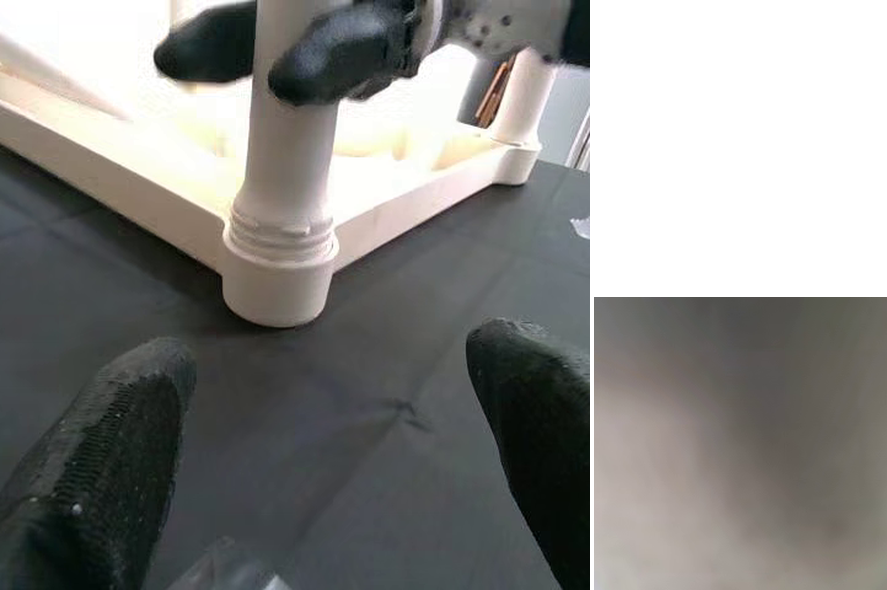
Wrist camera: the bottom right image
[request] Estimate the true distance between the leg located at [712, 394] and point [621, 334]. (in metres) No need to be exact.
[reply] 0.01 metres
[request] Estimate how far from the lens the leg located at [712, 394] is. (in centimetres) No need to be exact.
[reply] 4 centimetres
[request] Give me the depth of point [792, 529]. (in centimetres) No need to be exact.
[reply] 5 centimetres
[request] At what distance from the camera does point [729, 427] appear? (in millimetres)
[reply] 46 millimetres
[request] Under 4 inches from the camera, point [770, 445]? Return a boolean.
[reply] True
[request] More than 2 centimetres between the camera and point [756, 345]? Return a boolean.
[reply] True
